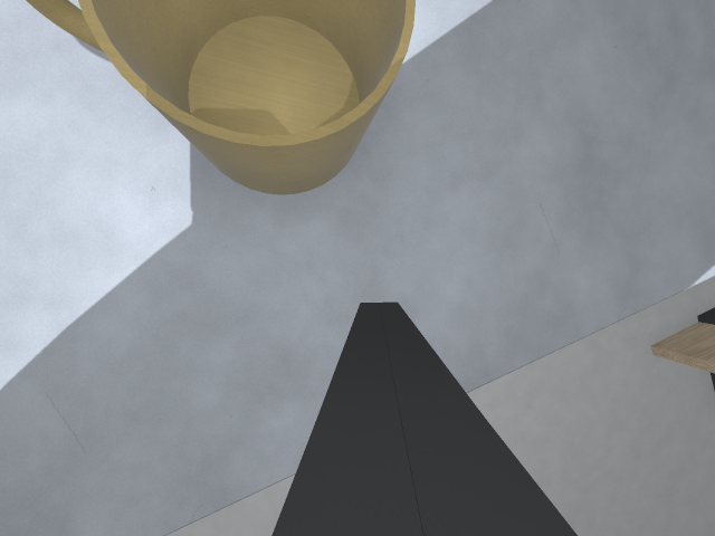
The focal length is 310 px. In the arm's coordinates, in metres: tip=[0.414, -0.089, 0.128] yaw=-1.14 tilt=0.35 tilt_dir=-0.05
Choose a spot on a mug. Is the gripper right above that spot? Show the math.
Mug: at (255, 75)
Spot straight below the gripper: (355, 293)
Offset right in the image: about -0.051 m
Offset up in the image: about 0.114 m
Image right, in the arm's axes = (cos(yaw), sin(yaw)) = (cos(-1.14), sin(-1.14)) = (0.418, -0.909)
Image up, in the arm's axes = (-sin(yaw), cos(yaw)) = (0.909, 0.418)
Move = offset right * image right + offset up * image up = -0.051 * (0.418, -0.909) + 0.114 * (0.909, 0.418) = (0.082, 0.094) m
Goal = tip + move = (0.414, -0.089) + (0.082, 0.094) = (0.496, 0.005) m
Distance to move = sqrt(0.082^2 + 0.094^2) = 0.125 m
Lined up (within 0.02 m)? 0.125 >= 0.02, so no
